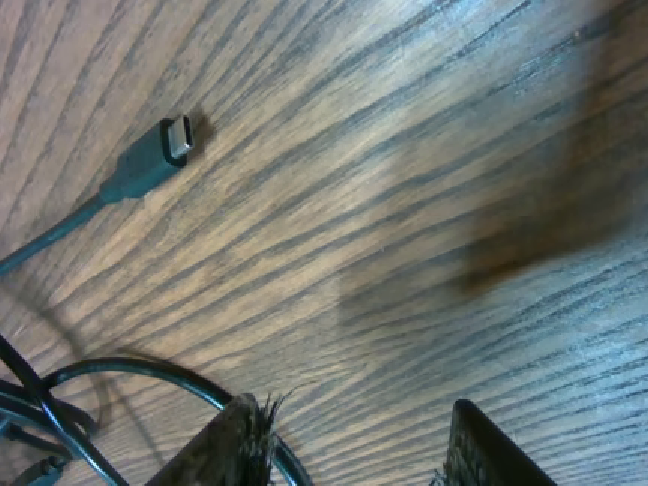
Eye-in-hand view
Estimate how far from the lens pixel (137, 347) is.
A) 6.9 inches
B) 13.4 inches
A) 6.9 inches
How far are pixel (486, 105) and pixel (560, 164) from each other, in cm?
1.8 centimeters
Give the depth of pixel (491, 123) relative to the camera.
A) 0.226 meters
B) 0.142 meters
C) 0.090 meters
C) 0.090 meters
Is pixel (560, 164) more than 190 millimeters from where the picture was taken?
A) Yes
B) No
B) No
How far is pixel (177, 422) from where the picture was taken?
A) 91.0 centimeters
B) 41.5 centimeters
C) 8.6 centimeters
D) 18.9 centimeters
D) 18.9 centimeters
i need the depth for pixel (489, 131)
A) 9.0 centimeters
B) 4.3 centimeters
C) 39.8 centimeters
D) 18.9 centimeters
A) 9.0 centimeters
